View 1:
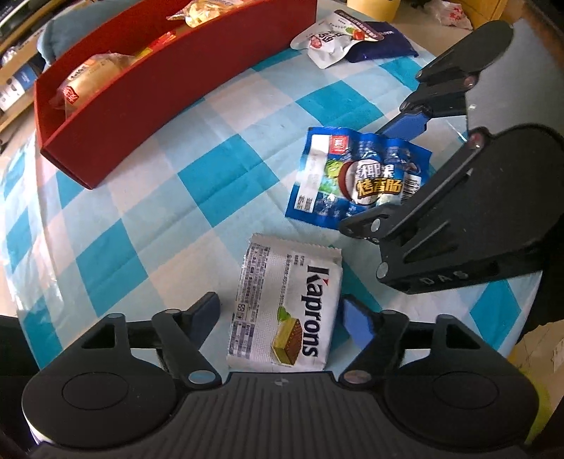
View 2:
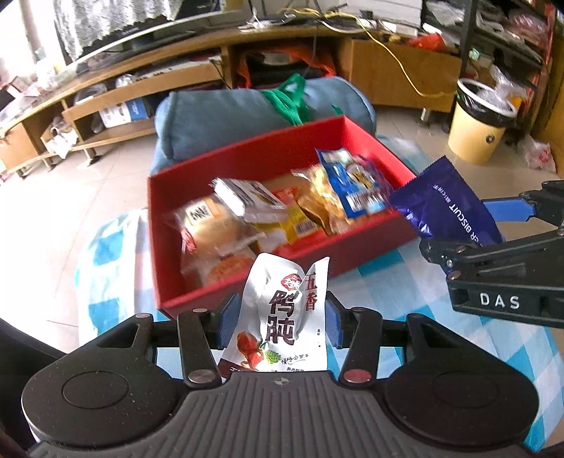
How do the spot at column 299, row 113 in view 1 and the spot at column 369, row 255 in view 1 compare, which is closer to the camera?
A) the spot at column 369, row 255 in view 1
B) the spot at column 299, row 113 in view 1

A) the spot at column 369, row 255 in view 1

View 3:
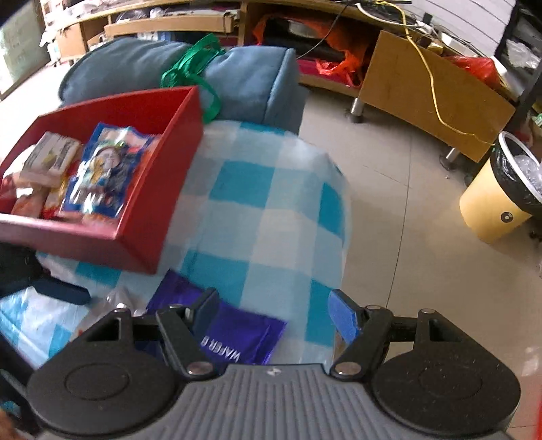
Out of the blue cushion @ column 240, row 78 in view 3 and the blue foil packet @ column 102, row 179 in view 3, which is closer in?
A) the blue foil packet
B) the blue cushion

A) the blue foil packet

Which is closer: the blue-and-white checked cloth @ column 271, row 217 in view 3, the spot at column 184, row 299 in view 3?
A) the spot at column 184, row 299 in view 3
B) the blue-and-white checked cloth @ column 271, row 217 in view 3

A) the spot at column 184, row 299 in view 3

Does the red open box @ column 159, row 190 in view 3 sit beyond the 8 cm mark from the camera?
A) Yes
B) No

A) Yes

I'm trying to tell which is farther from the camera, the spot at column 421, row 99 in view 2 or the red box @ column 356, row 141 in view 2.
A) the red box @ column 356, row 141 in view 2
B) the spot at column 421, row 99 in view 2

B) the spot at column 421, row 99 in view 2

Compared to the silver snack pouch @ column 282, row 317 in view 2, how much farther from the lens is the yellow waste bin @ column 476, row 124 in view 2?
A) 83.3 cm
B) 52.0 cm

B) 52.0 cm

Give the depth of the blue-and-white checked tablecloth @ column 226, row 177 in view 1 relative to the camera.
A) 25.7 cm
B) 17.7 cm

B) 17.7 cm

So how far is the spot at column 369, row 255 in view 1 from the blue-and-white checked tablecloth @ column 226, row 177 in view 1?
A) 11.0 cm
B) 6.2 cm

A) 11.0 cm

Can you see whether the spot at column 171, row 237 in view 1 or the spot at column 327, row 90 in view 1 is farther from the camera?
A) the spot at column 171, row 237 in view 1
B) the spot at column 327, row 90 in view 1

B) the spot at column 327, row 90 in view 1

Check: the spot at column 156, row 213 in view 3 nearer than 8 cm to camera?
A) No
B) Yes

A) No

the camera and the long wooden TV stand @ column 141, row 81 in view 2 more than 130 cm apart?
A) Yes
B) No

B) No

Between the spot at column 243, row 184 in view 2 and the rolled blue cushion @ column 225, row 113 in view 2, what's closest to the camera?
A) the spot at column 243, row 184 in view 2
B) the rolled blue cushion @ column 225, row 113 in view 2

A) the spot at column 243, row 184 in view 2

